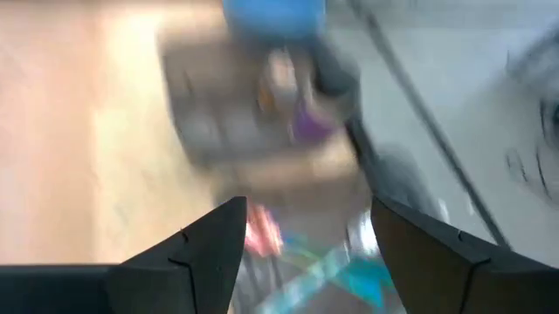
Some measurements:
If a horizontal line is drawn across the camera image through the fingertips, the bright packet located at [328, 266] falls below it.
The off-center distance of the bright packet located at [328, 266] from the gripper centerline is 38 mm to the right.
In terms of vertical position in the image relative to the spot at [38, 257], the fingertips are further up.
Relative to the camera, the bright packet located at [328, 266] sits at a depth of 290 mm.
